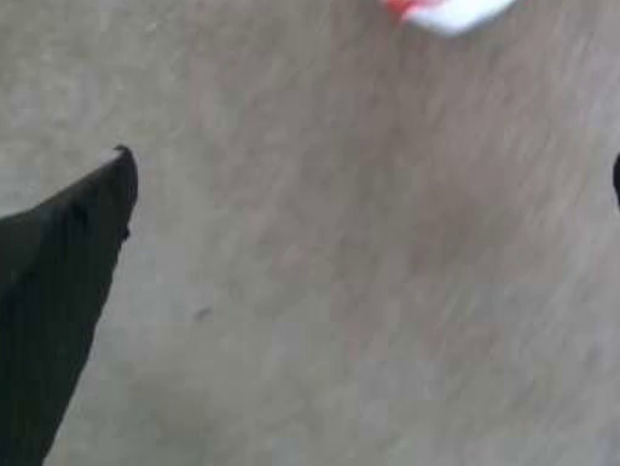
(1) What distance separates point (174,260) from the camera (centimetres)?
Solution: 34.2 cm
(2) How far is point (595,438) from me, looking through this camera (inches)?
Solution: 14.4 in
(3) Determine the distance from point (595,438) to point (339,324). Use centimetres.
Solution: 17.2 cm
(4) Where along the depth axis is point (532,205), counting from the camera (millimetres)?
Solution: 359 mm
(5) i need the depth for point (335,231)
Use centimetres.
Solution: 35.0 cm
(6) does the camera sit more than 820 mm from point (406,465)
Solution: no
